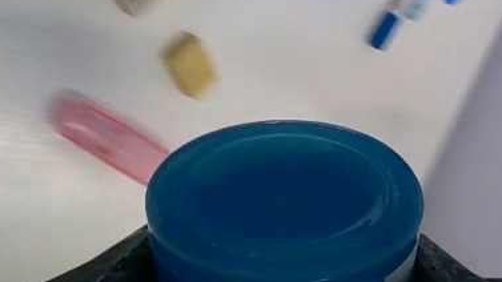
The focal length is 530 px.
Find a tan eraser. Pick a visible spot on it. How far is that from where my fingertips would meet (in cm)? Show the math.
Where the fingertips would meet: at (286, 237), depth ≈ 14.9 cm
Tan eraser: at (188, 61), depth ≈ 30.2 cm
Ahead = object depth - fingertip depth = 30.2 - 14.9 = 15.3 cm
Right of the fingertips ≈ -6.3 cm
Down from the fingertips ≈ -8.4 cm
Straight-line distance = √(ahead² + right² + down²) = √(15.3² + (-6.3)² + (-8.4)²) = 18.6 cm
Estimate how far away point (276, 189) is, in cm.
11.7
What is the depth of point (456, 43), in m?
0.618
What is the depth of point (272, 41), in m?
0.364
